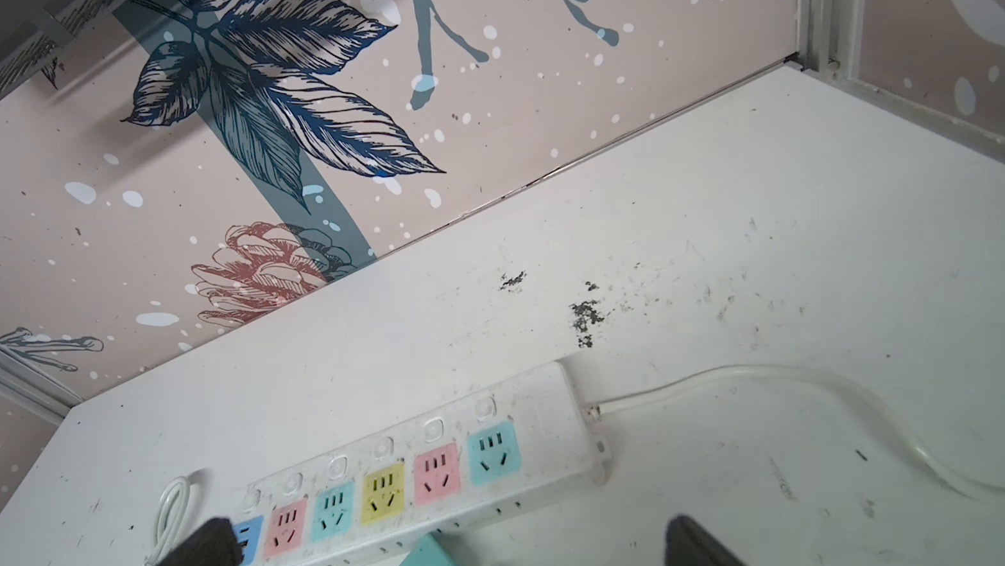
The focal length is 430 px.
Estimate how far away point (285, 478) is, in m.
0.352
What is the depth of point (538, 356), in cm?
35.4
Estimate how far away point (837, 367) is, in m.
0.252
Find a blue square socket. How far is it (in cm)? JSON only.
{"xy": [496, 461], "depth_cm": 27.7}
